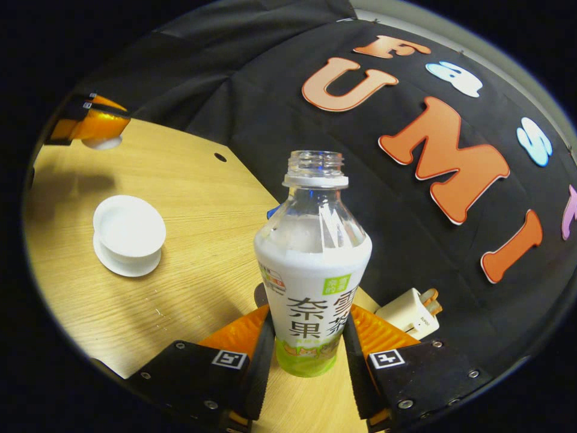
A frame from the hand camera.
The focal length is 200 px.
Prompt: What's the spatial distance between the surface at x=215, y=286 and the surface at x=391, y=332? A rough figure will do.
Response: The real-world distance between the surface at x=215, y=286 and the surface at x=391, y=332 is approximately 241 mm.

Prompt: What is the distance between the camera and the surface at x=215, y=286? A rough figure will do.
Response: The camera's distance to the surface at x=215, y=286 comes out to 251 mm.

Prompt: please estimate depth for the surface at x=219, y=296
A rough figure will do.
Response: Measured from the camera, the surface at x=219, y=296 is 240 mm away.

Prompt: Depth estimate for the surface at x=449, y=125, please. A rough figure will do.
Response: The estimated depth of the surface at x=449, y=125 from the camera is 344 mm.

